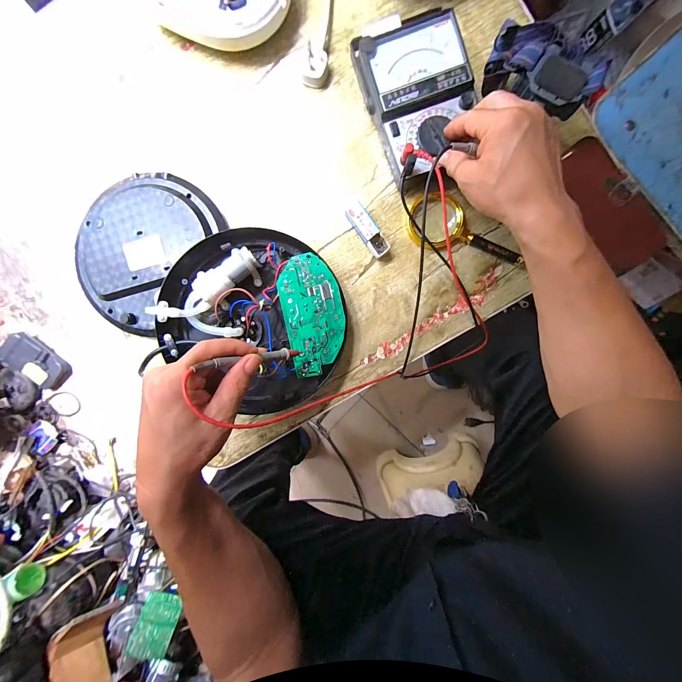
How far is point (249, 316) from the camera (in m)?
0.34
